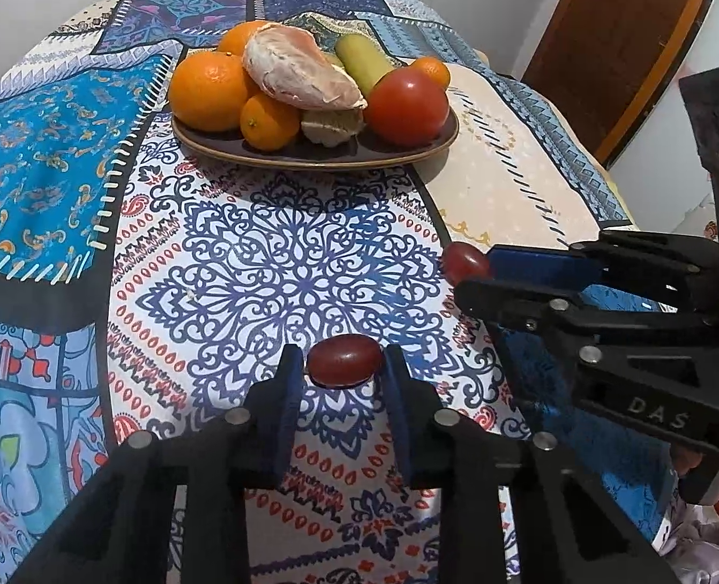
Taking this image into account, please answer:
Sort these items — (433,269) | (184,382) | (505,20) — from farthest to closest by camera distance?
(505,20)
(433,269)
(184,382)

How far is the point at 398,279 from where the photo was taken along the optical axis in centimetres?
15.4

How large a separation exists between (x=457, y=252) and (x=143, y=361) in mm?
146

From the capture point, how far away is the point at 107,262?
0.12 meters

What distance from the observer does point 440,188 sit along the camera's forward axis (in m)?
0.19

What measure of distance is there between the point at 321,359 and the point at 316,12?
43.0 cm

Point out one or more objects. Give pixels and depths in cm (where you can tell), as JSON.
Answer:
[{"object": "dark red grape", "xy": [344, 366], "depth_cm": 11.6}, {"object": "dark plate", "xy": [424, 154], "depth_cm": 15.7}, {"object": "brown door", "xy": [617, 22]}, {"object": "tomato", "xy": [406, 106], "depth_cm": 15.4}]

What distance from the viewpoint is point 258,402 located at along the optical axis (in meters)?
0.09

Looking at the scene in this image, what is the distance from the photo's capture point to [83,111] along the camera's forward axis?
16.5cm

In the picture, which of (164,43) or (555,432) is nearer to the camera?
(555,432)

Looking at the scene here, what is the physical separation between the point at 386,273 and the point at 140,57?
0.34 m

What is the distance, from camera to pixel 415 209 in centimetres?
17.6

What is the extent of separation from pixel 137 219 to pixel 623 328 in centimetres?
20.5

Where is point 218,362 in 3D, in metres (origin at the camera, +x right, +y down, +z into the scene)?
(-0.055, 0.028, 0.119)

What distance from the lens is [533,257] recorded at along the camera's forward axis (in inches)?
5.43

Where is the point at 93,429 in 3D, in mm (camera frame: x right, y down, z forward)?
(-105, 58, 91)

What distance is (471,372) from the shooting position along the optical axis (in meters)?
0.14

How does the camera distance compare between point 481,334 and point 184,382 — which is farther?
point 481,334
